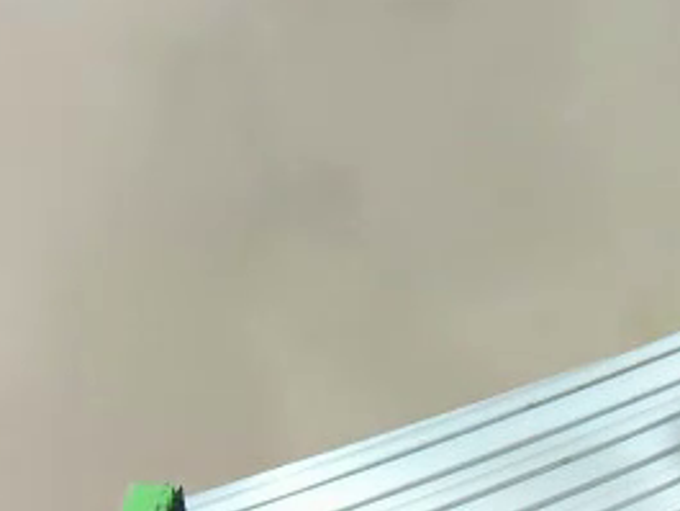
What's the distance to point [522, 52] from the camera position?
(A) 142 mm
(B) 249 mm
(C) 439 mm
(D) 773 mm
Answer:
(D)
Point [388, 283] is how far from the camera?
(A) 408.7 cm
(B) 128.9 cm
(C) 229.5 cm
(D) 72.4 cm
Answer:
(D)
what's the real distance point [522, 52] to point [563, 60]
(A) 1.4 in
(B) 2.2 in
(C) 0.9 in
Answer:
(A)
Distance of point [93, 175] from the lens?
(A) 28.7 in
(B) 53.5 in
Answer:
(A)
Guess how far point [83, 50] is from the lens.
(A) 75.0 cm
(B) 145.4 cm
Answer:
(A)
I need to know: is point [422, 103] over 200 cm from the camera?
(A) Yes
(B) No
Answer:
(B)
